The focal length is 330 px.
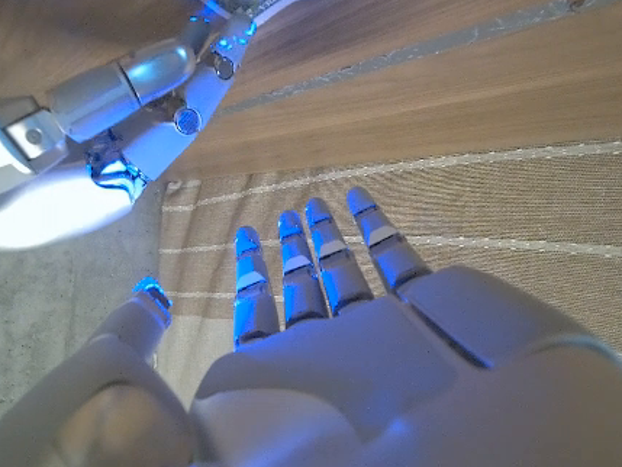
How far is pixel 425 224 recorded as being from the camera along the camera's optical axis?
0.493m

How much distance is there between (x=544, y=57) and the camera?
24.7 cm

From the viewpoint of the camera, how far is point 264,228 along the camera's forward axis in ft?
2.237

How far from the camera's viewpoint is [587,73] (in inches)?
10.47

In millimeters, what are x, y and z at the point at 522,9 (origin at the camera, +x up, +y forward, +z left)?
(119, 202, -121)

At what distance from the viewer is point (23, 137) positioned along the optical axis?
10.4cm

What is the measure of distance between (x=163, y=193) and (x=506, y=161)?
2.592ft

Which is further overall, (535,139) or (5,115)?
(535,139)

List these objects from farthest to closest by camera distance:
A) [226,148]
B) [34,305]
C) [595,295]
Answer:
1. [34,305]
2. [226,148]
3. [595,295]

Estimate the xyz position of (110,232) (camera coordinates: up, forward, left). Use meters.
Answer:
(0.002, 0.757, 0.492)

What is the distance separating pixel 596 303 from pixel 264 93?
417 mm

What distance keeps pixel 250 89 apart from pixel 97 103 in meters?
0.217

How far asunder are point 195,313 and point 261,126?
524 mm

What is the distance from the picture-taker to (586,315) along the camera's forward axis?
1.281ft

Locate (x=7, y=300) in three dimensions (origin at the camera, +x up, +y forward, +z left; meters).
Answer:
(-0.125, 0.606, 0.615)

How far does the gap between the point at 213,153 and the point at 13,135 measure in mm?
472

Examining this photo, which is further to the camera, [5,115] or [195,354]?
[195,354]

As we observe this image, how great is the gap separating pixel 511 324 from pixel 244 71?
280 millimetres

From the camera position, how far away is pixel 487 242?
44.7 centimetres

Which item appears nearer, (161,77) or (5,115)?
(5,115)

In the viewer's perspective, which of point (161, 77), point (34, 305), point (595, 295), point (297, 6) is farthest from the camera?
point (34, 305)

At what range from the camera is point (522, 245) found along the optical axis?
42.7cm

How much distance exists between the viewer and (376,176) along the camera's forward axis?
54.3 centimetres
